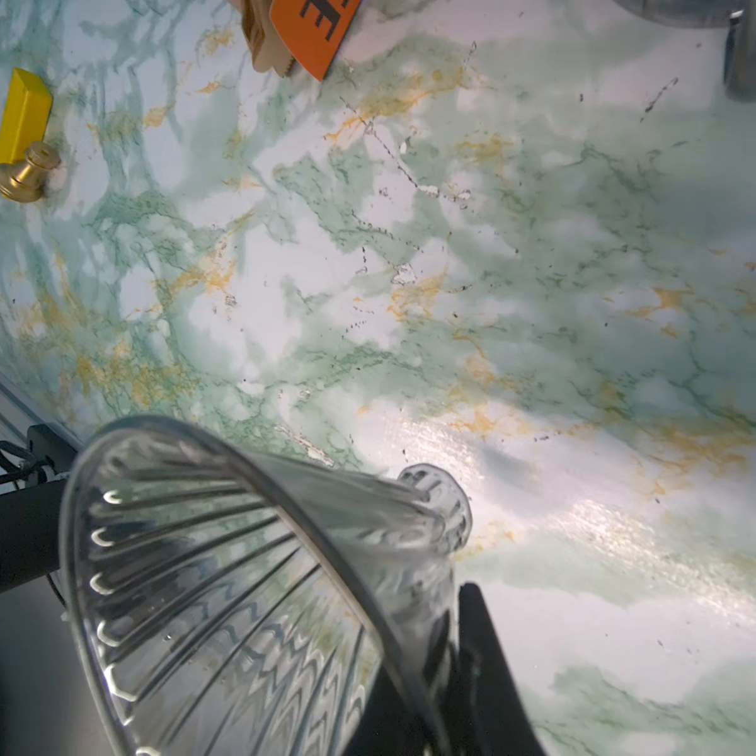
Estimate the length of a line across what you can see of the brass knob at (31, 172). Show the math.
Physical size ≈ 5.2 cm
Edges: (1, 192), (59, 155)
Apparent size = √((59 − 1)² + (192 − 155)²) = 69 px
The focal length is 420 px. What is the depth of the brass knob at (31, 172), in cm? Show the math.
Distance = focal length × physical size ÷ apparent size = 420 × 5.2 ÷ 69 = 31.7 cm
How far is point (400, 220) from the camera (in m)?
0.19
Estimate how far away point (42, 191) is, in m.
0.34
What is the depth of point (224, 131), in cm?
24.0
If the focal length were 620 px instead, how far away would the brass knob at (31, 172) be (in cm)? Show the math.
Distance = focal length × physical size ÷ apparent size = 620 × 5.2 ÷ 69 = 46.7 cm
